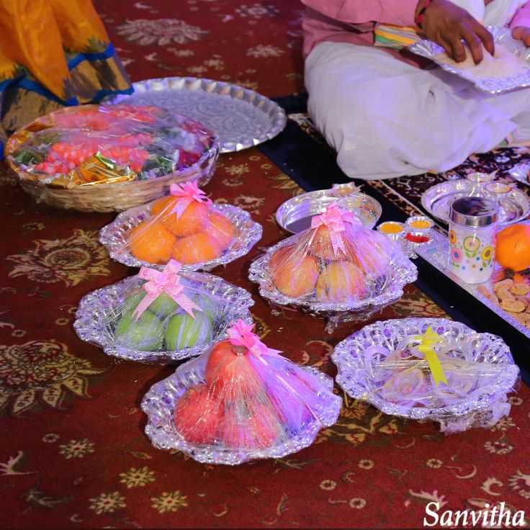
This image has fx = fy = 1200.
1. From where the camera stands, is the small silver bowl at (321, 201) or the pink ribbon bow at (163, 286) closer?
the pink ribbon bow
2. From the camera, how far is the scalloped silver platter at (212, 454)? Round it.
5 feet
